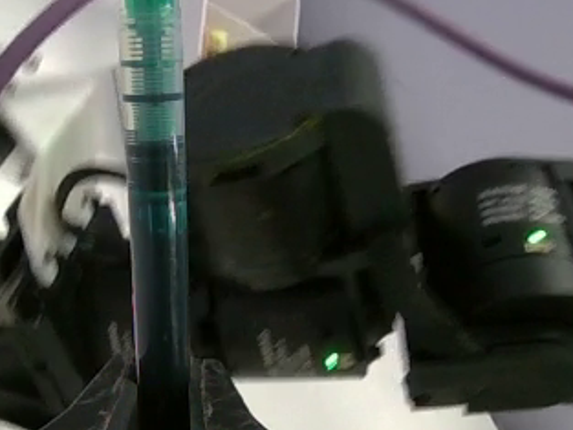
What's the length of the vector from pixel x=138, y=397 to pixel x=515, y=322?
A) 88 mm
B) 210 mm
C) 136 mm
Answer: C
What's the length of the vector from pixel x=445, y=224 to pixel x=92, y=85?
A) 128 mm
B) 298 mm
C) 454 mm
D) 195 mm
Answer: A
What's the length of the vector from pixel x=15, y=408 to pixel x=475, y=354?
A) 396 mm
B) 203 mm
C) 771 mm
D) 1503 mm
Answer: B
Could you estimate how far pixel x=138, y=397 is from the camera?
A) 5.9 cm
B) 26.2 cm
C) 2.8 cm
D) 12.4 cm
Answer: D
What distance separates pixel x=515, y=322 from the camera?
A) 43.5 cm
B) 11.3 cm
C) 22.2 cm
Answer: C
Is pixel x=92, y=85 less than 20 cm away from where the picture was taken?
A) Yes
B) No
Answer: B
